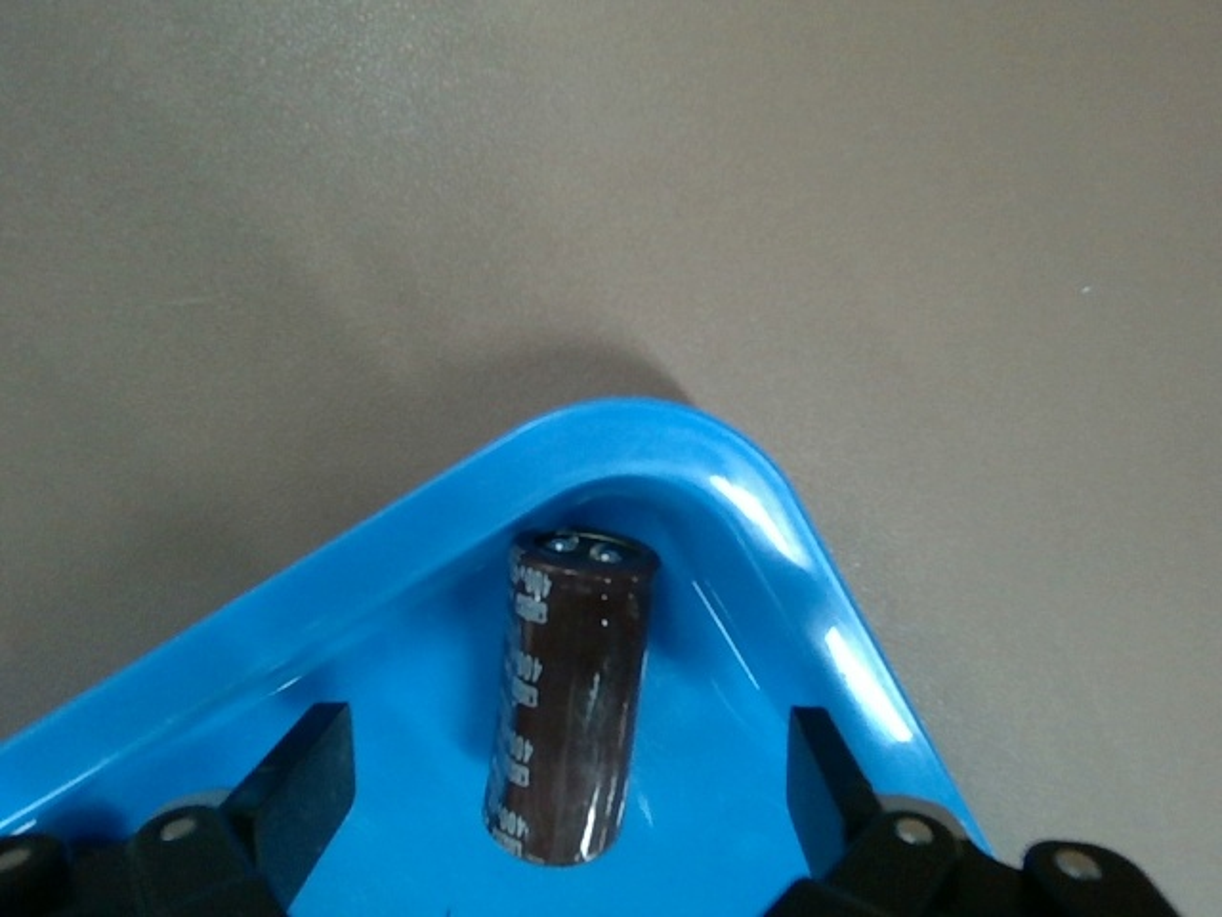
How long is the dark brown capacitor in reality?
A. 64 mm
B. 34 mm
A
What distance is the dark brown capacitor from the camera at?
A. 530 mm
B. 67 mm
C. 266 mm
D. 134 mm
D
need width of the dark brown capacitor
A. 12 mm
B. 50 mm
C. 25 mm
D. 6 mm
C
